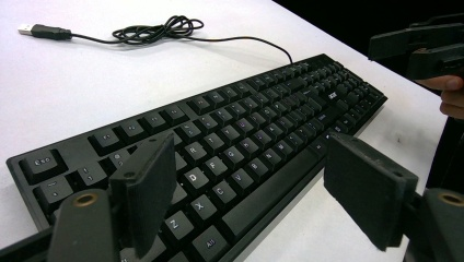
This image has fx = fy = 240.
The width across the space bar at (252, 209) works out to 1.6 cm.
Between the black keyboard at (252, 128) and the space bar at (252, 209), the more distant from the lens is the black keyboard.
